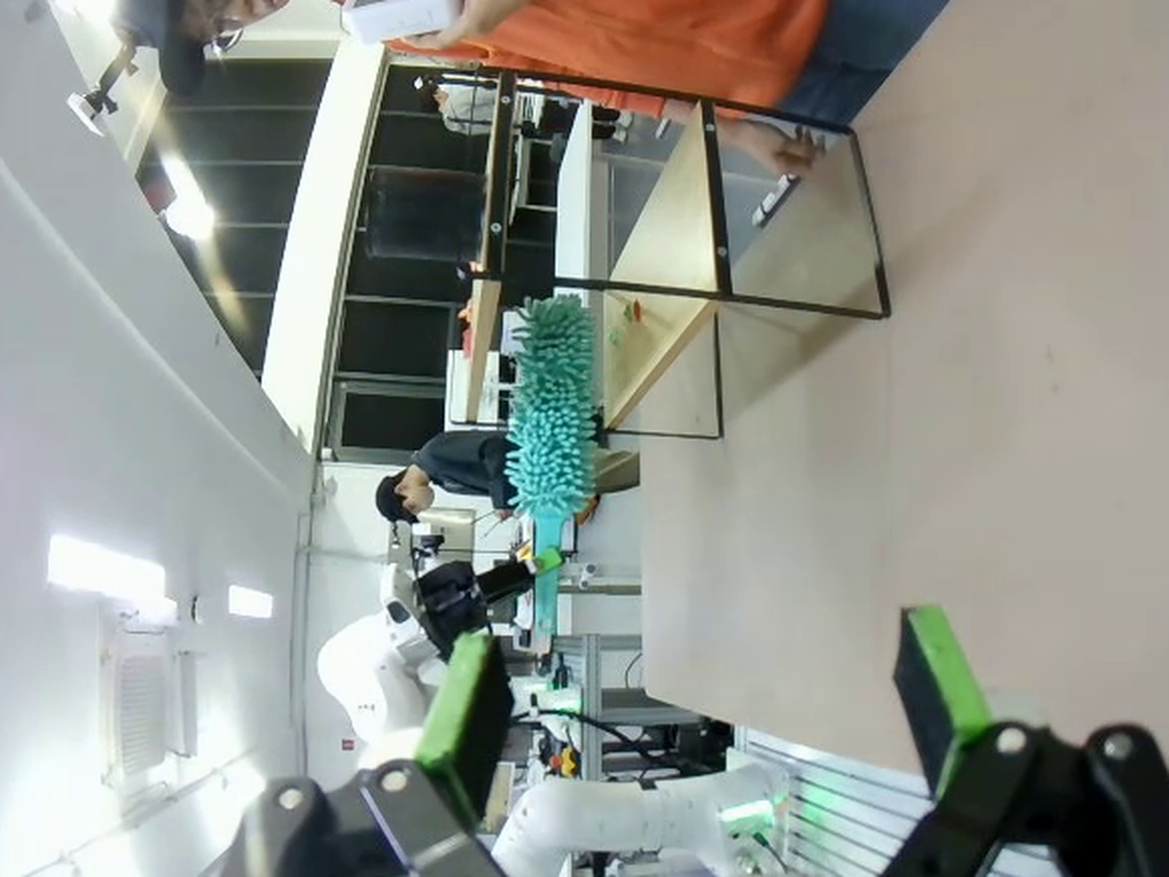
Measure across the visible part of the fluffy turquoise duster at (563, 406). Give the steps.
True size ≈ 9.7 cm
Endpoints: (512, 406), (594, 406)
Size in pixels = 594 - 512 = 82 px
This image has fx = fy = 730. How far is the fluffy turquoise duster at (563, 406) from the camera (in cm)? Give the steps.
Distance = focal length · true size / size in pixels = 730 · 9.7 / 82 = 86.4 cm
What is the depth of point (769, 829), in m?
0.93
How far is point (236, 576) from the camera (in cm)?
418.8
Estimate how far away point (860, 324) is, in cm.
61.6
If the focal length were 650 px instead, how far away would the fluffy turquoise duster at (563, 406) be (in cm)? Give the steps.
Distance = focal length · true size / size in pixels = 650 · 9.7 / 82 = 76.9 cm
